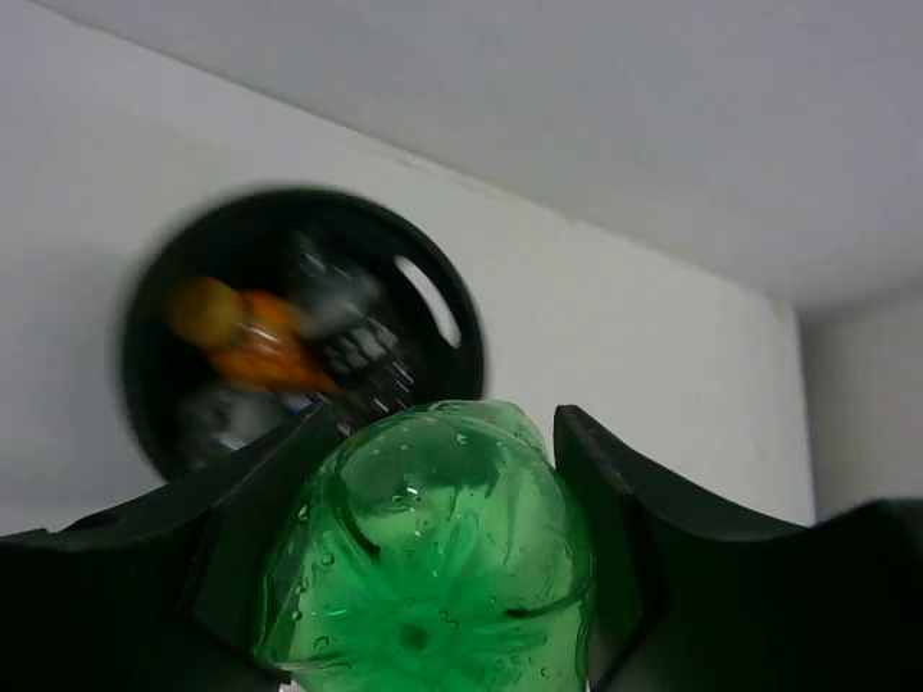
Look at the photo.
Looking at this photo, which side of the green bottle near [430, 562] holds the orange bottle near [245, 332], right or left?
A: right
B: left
B
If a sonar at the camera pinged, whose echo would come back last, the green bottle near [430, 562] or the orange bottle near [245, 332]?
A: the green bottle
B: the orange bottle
B
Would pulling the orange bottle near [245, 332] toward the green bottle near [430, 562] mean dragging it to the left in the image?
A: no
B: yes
A
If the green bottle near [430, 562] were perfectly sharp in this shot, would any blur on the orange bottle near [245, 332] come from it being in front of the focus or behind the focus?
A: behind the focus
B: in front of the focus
A
